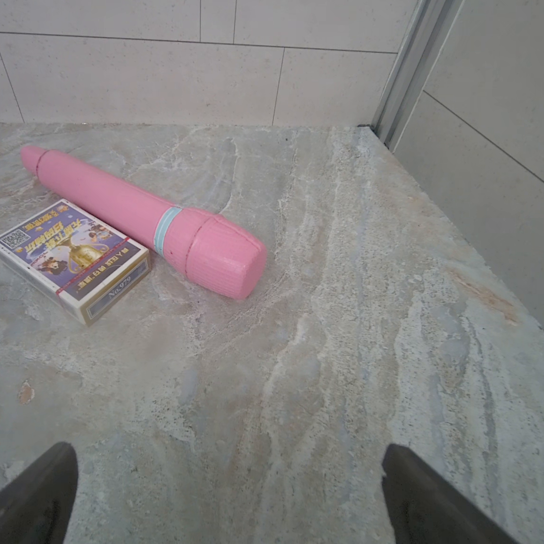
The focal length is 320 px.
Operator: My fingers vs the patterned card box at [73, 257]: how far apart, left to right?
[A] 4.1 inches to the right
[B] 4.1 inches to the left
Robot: B
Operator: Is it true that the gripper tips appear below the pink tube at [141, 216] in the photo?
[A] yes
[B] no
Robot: A
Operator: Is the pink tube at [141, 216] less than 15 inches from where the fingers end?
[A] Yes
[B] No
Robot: A
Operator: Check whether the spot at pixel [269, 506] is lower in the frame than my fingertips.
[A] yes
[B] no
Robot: A
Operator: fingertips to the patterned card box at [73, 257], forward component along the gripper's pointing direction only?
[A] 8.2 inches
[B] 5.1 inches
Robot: B
